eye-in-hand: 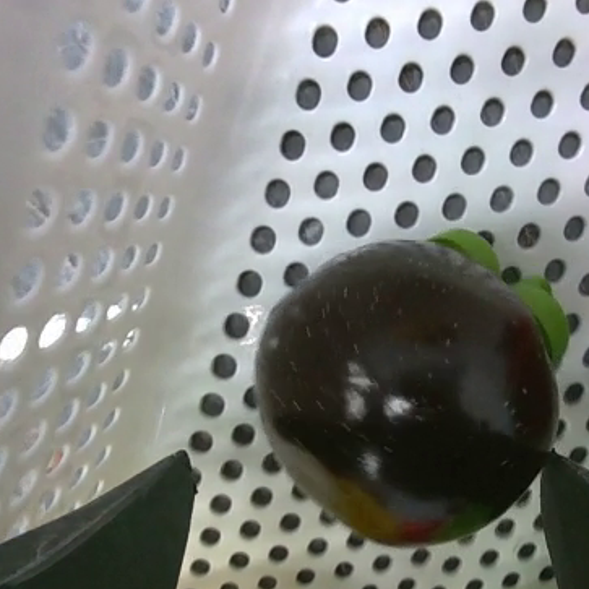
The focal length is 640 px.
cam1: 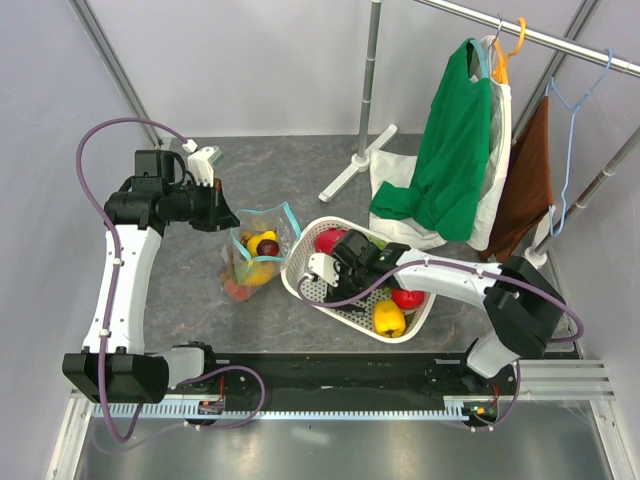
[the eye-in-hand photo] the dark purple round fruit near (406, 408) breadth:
5.9 centimeters
